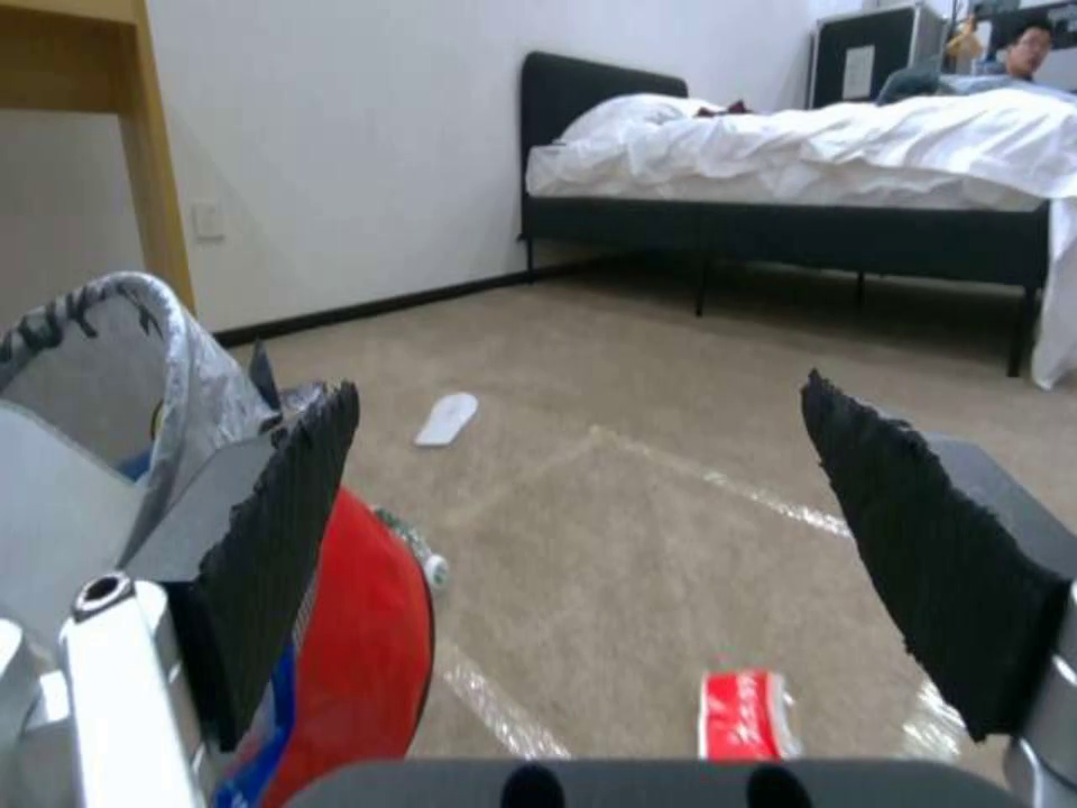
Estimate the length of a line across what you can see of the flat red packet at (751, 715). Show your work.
Real size ≈ 8.5 cm
Edges: (698, 715), (786, 715)
Size in the image = 786 - 698 = 88 px
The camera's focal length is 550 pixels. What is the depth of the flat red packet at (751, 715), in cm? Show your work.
Depth = focal length * real size / size in the image = 550 * 8.5 / 88 = 53.1 cm
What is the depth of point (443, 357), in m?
1.77
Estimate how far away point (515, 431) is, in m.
1.25
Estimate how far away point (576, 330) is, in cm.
199.8
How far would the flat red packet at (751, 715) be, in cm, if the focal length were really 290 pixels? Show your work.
Depth = focal length * real size / size in the image = 290 * 8.5 / 88 = 28.0 cm
